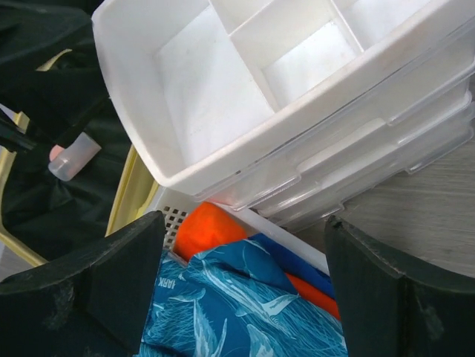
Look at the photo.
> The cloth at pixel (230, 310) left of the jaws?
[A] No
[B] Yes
[B] Yes
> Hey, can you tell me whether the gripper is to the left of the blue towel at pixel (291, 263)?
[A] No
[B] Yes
[B] Yes
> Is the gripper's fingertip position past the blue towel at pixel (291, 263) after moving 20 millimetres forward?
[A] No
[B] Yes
[A] No
